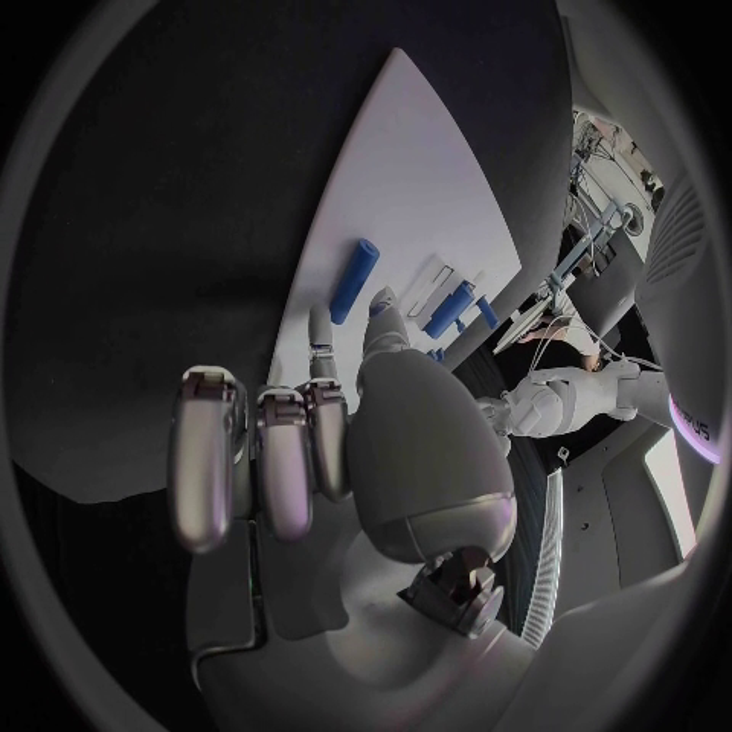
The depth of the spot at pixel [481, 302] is 27.6 centimetres.
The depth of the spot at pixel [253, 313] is 12.1 centimetres.
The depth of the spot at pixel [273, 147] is 6.1 centimetres.
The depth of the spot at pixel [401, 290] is 17.9 centimetres.
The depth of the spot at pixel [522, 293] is 46.1 centimetres.
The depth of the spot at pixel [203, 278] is 8.6 centimetres.
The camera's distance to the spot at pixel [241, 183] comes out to 6.6 centimetres.
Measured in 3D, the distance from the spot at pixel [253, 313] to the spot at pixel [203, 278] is 3.9 centimetres.
